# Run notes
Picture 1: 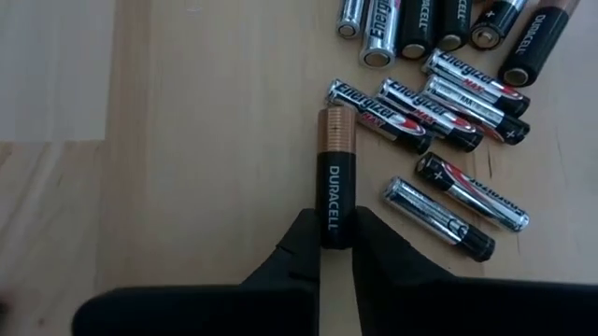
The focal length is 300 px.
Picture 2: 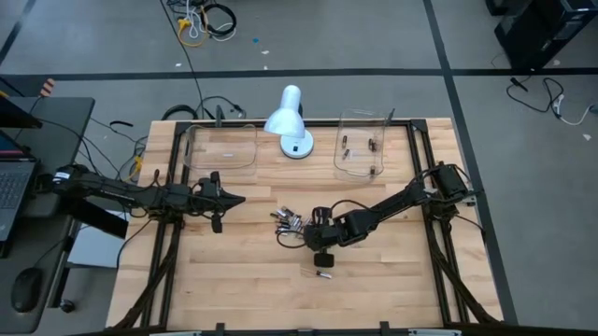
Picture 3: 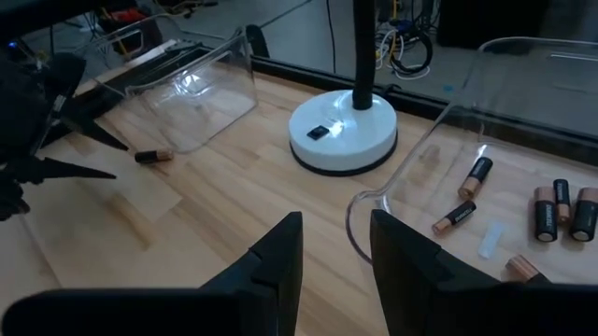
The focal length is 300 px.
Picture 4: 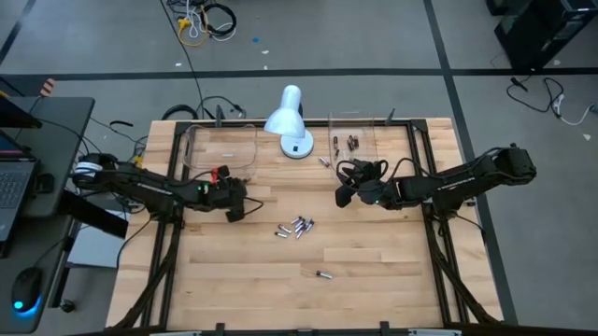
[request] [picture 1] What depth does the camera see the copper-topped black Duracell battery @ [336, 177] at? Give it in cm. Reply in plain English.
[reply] That's 9.8 cm.
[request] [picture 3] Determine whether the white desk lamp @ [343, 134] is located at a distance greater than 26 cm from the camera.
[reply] yes
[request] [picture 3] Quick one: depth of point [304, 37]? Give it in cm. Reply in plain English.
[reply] Close to 270.8 cm.
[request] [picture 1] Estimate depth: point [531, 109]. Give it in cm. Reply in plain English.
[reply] It's about 12.2 cm away.
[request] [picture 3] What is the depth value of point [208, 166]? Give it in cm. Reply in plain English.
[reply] I'd say 37.5 cm.
